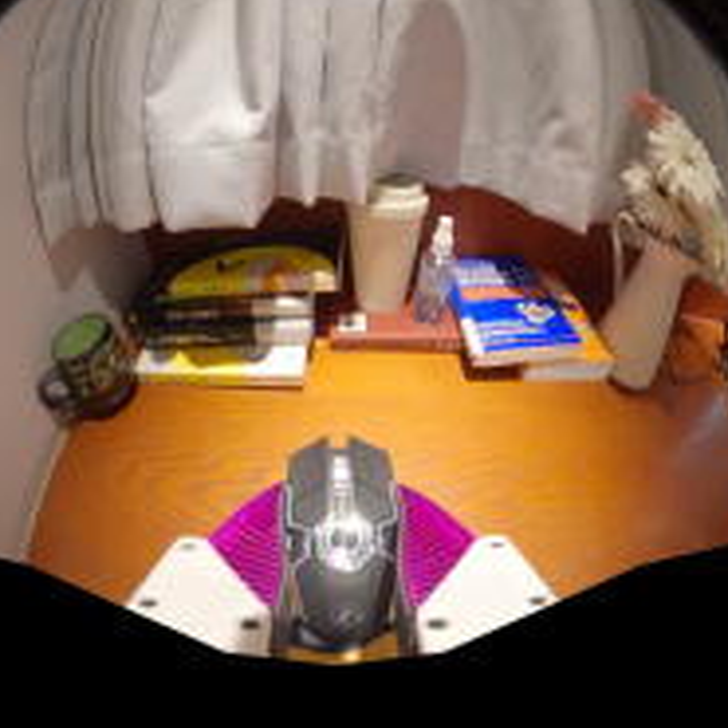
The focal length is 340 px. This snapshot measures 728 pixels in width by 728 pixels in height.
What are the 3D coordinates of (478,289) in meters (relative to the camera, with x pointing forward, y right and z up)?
(0.443, 0.156, 0.100)

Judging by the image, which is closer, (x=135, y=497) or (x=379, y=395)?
(x=135, y=497)

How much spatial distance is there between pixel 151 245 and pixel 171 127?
0.35 metres

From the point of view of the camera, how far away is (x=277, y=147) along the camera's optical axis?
0.782 ft

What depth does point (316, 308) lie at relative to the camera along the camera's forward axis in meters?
0.45

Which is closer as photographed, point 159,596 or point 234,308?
point 159,596

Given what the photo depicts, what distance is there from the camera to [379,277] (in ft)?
1.31

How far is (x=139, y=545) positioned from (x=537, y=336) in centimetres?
47.0

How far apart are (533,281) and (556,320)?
0.307 feet

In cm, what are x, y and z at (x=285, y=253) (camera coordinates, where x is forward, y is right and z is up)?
(41.2, -9.8, 13.9)

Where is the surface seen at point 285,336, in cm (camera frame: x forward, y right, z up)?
(37.4, -8.7, 3.0)

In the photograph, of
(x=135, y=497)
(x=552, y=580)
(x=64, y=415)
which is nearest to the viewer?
(x=552, y=580)

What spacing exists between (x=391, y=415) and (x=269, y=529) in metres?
0.26

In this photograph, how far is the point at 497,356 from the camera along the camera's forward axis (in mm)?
361

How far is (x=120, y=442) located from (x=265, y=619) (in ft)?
1.14

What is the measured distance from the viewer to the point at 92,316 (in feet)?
1.00

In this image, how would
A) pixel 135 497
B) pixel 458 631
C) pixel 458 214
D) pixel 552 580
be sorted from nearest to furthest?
pixel 458 631 → pixel 552 580 → pixel 135 497 → pixel 458 214

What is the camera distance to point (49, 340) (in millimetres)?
268

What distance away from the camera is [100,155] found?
0.698ft

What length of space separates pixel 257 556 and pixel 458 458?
0.26 metres

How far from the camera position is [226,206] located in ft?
0.73

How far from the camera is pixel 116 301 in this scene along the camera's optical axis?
1.326 ft

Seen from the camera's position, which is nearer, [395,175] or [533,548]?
[533,548]
